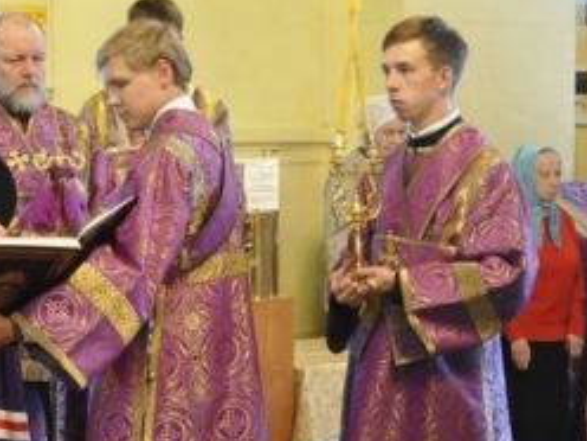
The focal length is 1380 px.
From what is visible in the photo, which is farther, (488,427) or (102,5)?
(102,5)

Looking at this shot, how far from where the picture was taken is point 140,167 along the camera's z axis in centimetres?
318

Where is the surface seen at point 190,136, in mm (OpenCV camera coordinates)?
(-239, -196, 3202)

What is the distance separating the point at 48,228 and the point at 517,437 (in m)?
2.91

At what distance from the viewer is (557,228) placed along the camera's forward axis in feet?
22.1

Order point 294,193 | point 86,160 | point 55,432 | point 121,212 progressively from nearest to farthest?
point 121,212, point 55,432, point 86,160, point 294,193

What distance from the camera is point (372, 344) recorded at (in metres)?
3.64

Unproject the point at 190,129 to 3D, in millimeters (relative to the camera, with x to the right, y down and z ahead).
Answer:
(-240, -213, 3216)

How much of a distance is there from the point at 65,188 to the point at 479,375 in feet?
5.25

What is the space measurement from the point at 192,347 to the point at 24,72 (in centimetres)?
150

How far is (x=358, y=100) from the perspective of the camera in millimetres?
7495

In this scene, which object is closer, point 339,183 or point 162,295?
point 162,295

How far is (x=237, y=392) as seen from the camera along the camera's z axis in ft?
11.0

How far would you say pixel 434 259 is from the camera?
3.60 m

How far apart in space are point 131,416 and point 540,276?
358 centimetres

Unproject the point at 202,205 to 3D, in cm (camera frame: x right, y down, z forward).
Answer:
(-21, -4, 323)

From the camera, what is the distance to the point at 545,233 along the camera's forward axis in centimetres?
669

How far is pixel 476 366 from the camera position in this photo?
361 cm

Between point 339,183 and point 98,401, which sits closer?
point 98,401

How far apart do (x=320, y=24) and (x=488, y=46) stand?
1.03m

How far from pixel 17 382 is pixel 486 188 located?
129cm

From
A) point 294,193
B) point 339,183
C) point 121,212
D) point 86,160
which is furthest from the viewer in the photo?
point 294,193

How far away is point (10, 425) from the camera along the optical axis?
3386 millimetres
